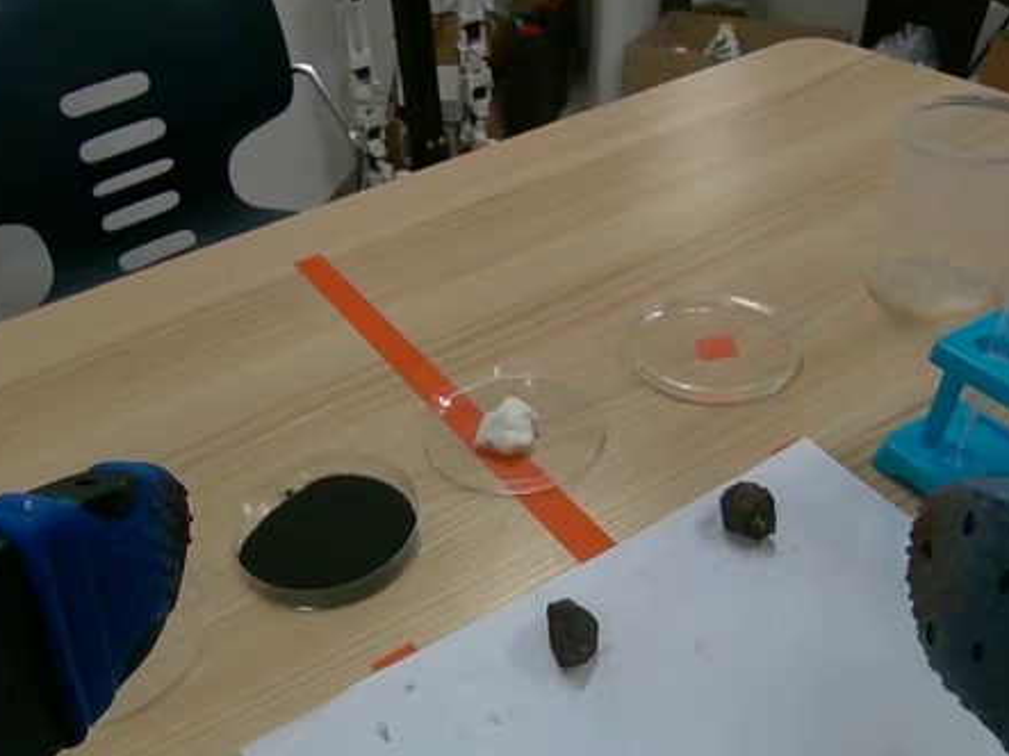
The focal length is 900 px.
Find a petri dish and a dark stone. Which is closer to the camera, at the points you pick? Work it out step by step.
Petri dish: at (725, 349), depth ≈ 49.4 cm
Dark stone: at (572, 631), depth ≈ 35.1 cm
Compare the depths: 35.1 < 49.4
Answer: dark stone
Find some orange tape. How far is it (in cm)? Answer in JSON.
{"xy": [572, 529], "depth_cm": 41.1}
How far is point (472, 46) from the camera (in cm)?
158.2
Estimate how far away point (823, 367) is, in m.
0.476
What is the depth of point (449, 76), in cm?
166.9
